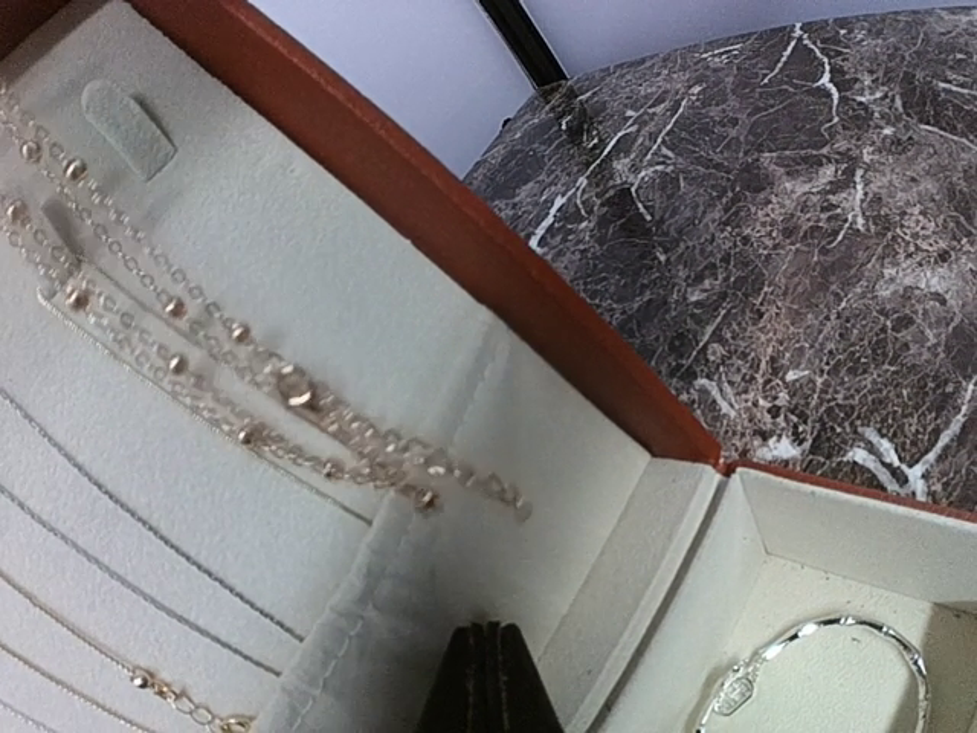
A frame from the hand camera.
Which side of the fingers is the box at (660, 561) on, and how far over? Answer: Right by 1.4 inches
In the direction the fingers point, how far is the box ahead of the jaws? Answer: 0.5 inches
